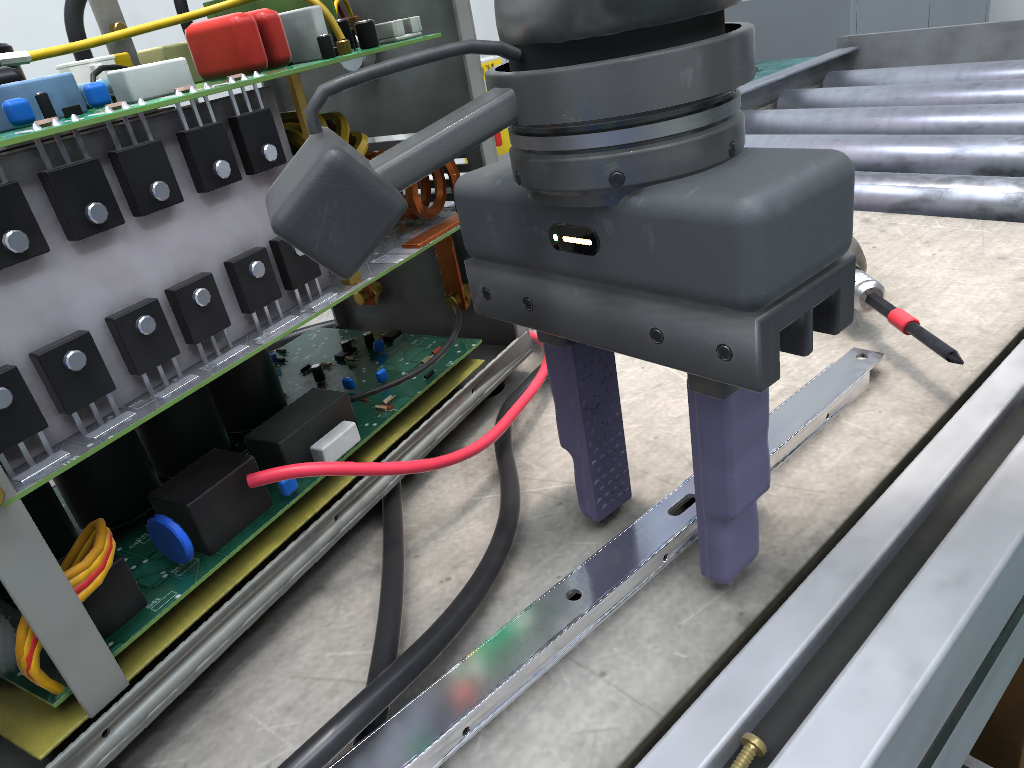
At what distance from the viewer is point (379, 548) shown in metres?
0.30

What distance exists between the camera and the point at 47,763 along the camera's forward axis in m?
0.21

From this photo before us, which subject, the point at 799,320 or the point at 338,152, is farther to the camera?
the point at 799,320

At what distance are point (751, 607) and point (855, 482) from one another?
0.255 ft

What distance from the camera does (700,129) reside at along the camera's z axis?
0.18 m

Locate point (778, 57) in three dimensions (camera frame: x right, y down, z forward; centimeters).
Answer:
(57.7, -70.7, 161.7)

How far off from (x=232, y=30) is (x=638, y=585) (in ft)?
0.76

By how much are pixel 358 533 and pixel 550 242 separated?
0.527 feet

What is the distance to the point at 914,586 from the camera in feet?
0.75

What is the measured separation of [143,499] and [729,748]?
221 millimetres

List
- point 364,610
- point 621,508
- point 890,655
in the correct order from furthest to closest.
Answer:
1. point 621,508
2. point 364,610
3. point 890,655

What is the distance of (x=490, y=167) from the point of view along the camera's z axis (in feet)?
0.78

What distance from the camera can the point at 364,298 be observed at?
42.3cm

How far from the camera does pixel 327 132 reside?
0.558 feet

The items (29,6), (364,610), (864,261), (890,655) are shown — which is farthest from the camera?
(29,6)

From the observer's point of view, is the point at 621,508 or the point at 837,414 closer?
the point at 621,508

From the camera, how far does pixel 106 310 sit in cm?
21.7

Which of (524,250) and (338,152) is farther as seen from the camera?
(524,250)

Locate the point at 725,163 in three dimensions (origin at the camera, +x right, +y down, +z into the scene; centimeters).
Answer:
(5.4, -5.6, 18.9)

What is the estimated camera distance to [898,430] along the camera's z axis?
30.7 centimetres

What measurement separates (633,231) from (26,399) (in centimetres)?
16.3

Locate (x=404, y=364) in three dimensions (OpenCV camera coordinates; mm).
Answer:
(-52, -9, 363)

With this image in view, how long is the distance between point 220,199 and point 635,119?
14.4 centimetres
